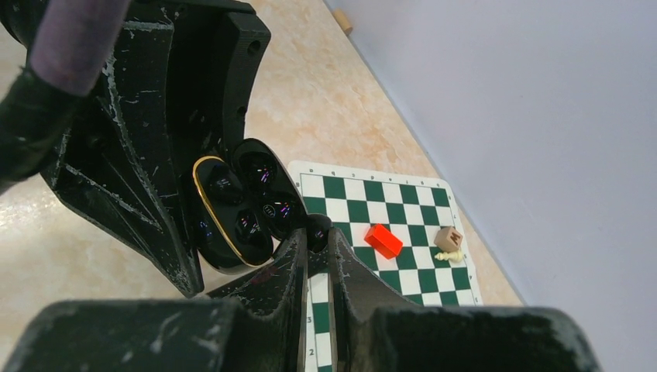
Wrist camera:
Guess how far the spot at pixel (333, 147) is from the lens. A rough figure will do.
Close to 55cm.
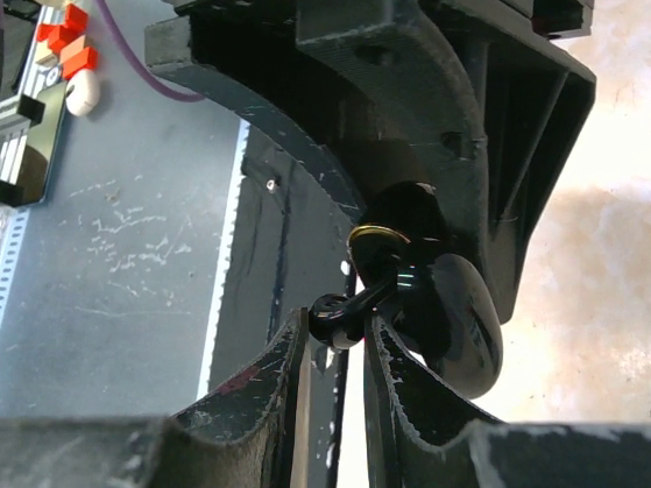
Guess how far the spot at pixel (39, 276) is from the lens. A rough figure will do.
Close to 58cm.
